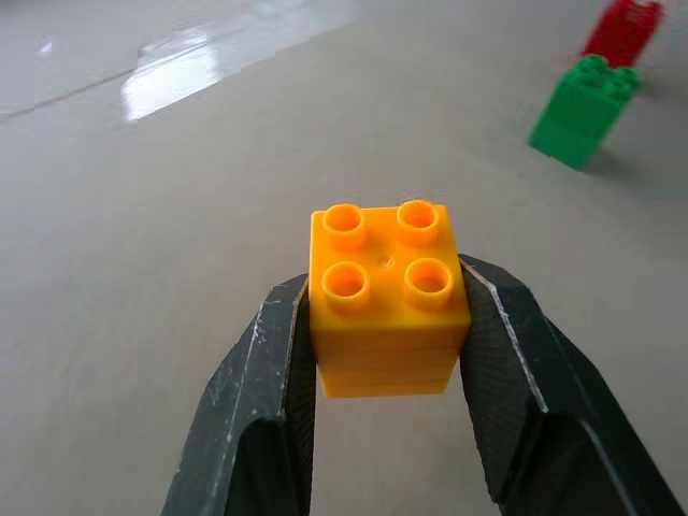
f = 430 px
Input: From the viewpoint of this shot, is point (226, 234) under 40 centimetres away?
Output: Yep.
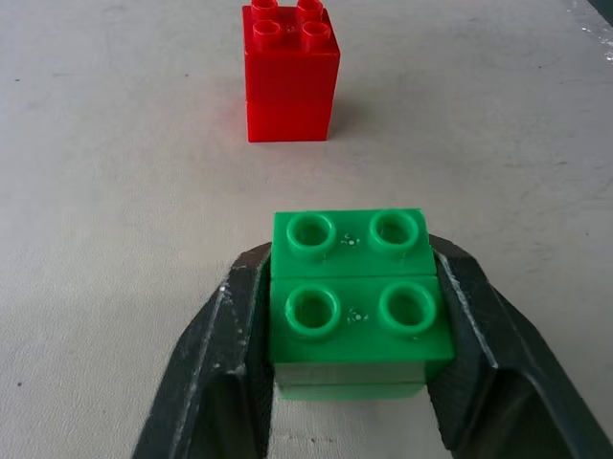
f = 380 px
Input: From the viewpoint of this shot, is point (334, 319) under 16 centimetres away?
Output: Yep.
